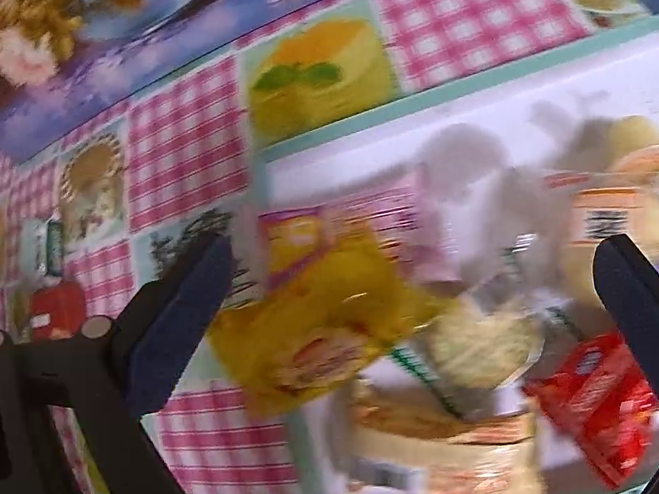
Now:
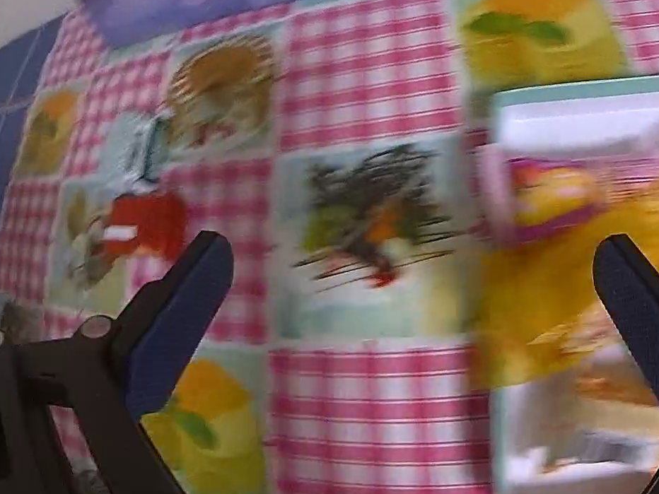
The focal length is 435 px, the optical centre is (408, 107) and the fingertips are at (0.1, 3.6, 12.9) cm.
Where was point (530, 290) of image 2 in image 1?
[259, 336]
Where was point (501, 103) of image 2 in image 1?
[265, 160]
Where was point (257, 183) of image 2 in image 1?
[122, 262]
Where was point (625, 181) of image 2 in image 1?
[357, 220]
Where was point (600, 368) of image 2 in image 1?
[385, 395]
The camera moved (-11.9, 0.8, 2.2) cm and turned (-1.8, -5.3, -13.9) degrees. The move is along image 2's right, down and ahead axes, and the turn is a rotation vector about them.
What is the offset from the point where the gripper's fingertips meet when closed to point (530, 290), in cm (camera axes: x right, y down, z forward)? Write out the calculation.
Same point in image 1: (259, 336)
Lens distortion: too large to triangulate
Estimated depth ≈ 14.9 cm
Right of the camera ≈ 4.6 cm
Down from the camera ≈ 6.9 cm
From the fingertips = (right, down, depth) − fingertips = (4.6, 6.9, 14.9) − (0.1, 3.6, 12.9) = (4.5, 3.3, 2.0) cm
Would closing now pinch that exact spot? no
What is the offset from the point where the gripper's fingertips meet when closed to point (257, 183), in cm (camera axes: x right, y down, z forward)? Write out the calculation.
Same point in image 1: (122, 262)
Lens distortion: too large to triangulate
Estimated depth ≈ 26.8 cm
Right of the camera ≈ -9.9 cm
Down from the camera ≈ 5.0 cm
From the fingertips = (right, down, depth) − fingertips = (-9.9, 5.0, 26.8) − (0.1, 3.6, 12.9) = (-10.0, 1.4, 13.9) cm
Would closing now pinch that exact spot? no
